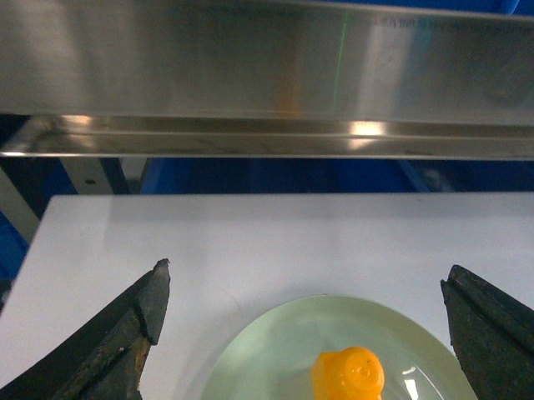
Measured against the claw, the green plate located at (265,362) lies left.
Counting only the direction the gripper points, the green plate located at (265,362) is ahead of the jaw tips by 2 in.
